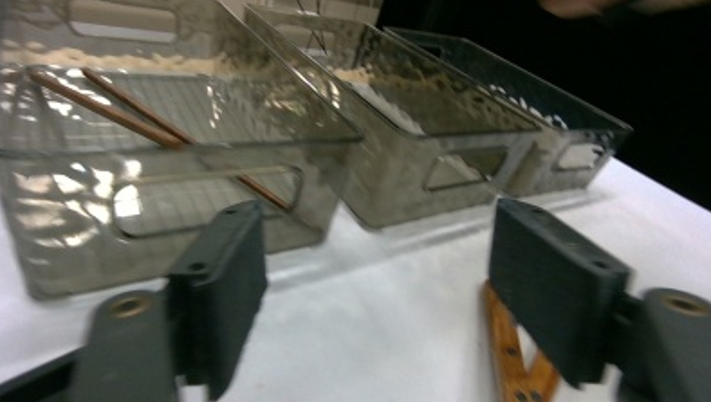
Range to pixel (345, 393)? Tell me briefly.
=> Around 17.0 cm.
Range to pixel (551, 177)? Tell me briefly.
=> Estimated at 37.6 cm.
Given pixel (304, 395) and pixel (659, 201), return the one closer to the camera. Tell me briefly.
=> Pixel (304, 395) is closer.
